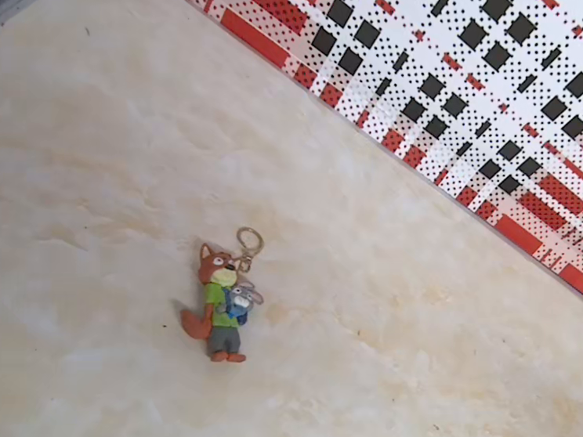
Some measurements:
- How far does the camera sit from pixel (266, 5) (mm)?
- 575 millimetres
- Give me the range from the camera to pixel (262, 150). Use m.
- 0.502 metres
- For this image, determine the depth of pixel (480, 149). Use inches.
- 23.0 inches
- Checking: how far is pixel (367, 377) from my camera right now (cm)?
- 41.3 centimetres
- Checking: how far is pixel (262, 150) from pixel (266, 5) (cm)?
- 15.5 centimetres
